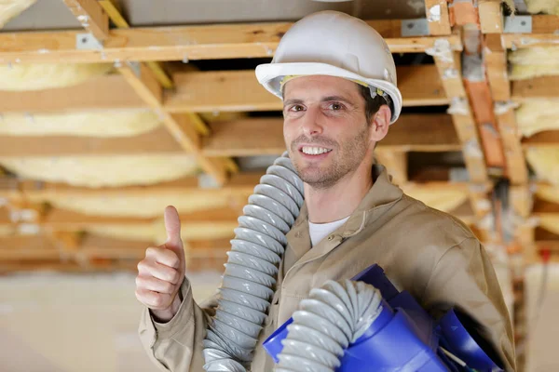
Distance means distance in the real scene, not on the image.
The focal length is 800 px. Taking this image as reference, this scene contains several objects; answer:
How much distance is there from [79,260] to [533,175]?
3704 millimetres

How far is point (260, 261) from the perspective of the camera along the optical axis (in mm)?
2123

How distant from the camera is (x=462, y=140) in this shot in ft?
11.4

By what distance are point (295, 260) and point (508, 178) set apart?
2150 millimetres

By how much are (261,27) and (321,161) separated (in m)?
0.75

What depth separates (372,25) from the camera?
256 cm

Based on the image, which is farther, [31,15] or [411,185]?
[411,185]

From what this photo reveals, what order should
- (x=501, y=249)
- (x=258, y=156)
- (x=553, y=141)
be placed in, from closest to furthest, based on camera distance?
1. (x=553, y=141)
2. (x=258, y=156)
3. (x=501, y=249)

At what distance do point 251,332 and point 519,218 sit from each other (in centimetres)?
268

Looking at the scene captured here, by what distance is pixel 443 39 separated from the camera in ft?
8.30

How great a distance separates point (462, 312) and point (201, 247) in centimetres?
402

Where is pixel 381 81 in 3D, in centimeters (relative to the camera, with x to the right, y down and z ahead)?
(26, -27, 203)

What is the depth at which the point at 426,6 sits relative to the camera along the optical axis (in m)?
2.32

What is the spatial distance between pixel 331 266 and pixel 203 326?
1.38 feet

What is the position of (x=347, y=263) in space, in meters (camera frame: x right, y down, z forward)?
(0.16, 0.18, 1.91)

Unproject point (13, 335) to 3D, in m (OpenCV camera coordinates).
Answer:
(-2.24, 1.26, 6.75)

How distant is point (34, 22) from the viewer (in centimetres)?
271

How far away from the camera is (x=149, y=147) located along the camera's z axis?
3.82 m

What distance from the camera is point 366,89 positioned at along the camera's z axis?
2090 millimetres

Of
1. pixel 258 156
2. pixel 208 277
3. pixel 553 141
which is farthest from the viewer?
pixel 208 277

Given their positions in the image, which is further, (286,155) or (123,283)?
(123,283)

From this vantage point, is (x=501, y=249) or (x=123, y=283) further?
(x=123, y=283)

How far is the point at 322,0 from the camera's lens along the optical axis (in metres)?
2.40
